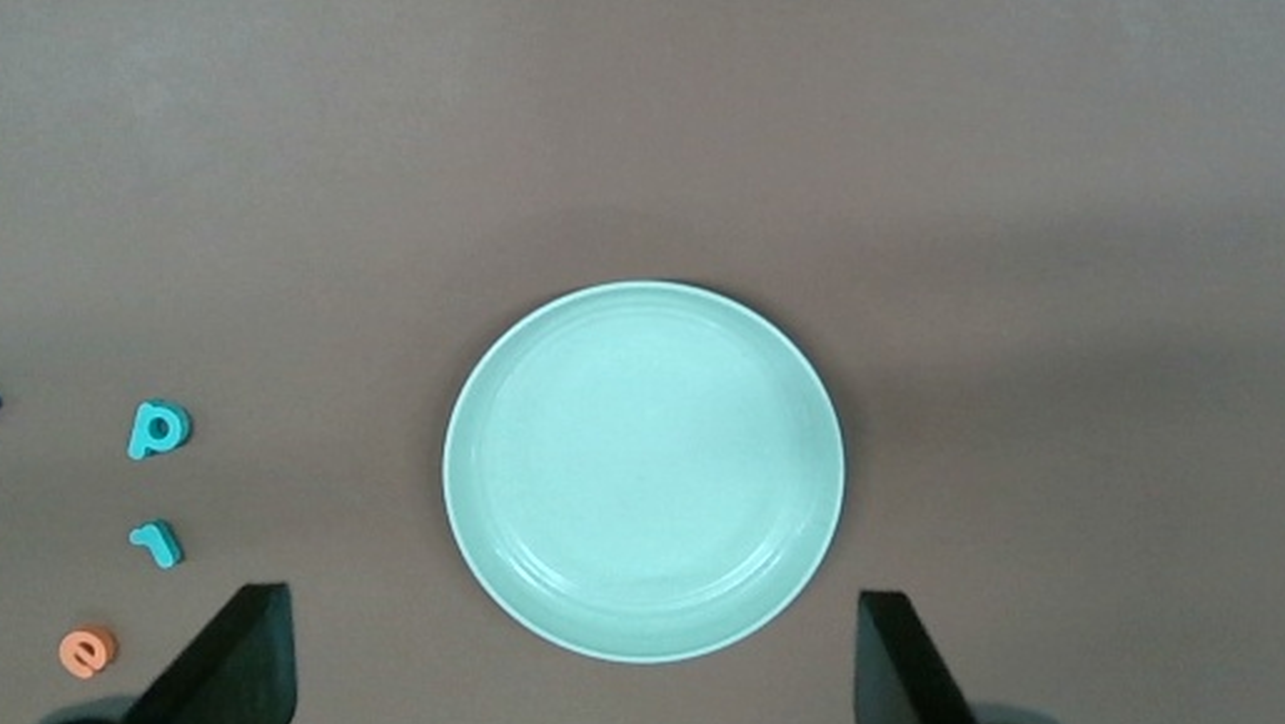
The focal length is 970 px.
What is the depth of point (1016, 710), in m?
0.521
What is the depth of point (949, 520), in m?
0.504
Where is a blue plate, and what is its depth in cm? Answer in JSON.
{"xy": [644, 470], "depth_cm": 49.9}
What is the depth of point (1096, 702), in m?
0.519
